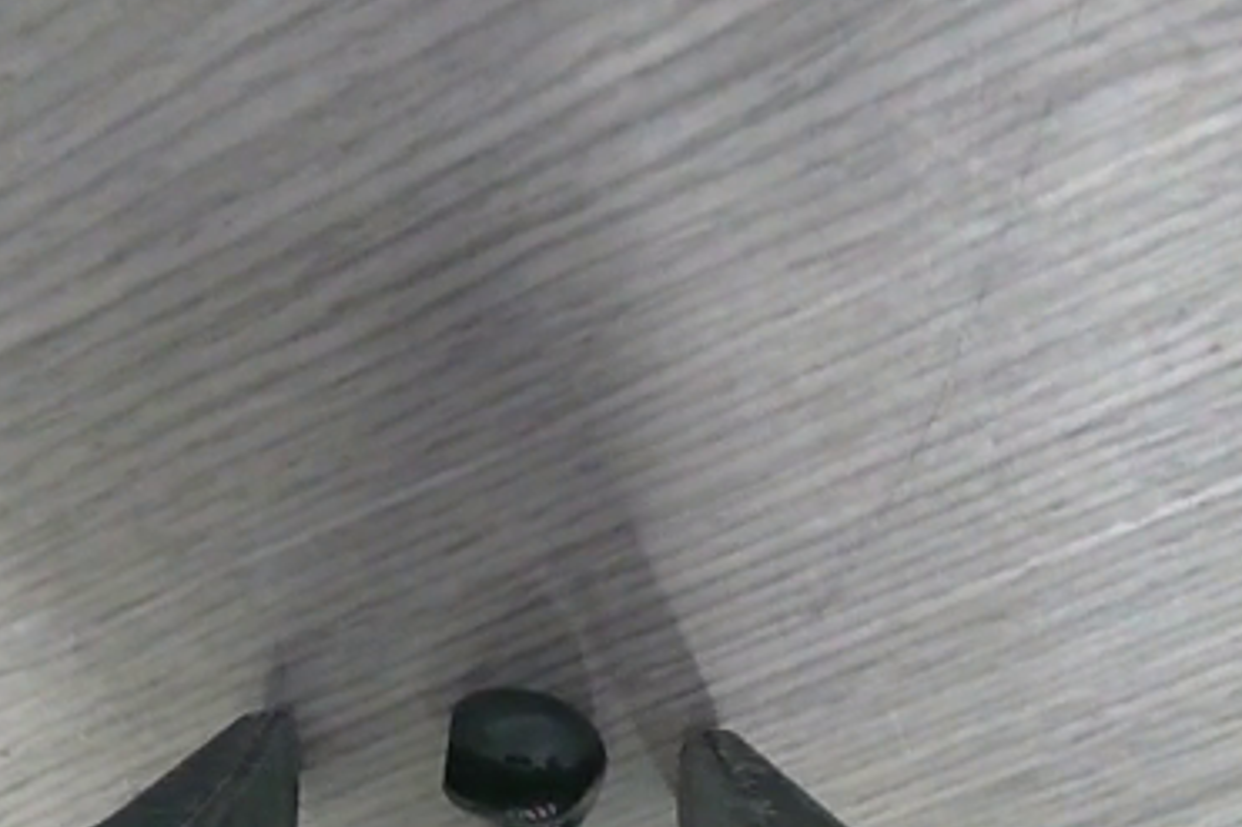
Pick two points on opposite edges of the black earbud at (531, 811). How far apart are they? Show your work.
True size ≈ 1.5 cm
Opposite edges: (454, 803), (584, 818)
Size in the image = √((584 - 454)² + (818 - 803)²) = 131 px
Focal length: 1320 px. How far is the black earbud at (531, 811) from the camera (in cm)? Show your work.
Distance from the camera = focal length · true size / size in the image = 1320 · 1.5 / 131 = 15.1 cm
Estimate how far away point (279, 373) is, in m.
0.14
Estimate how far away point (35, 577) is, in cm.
14.4
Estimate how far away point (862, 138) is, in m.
0.13
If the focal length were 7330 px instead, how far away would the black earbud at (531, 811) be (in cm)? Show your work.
Distance from the camera = focal length · true size / size in the image = 7330 · 1.5 / 131 = 83.9 cm
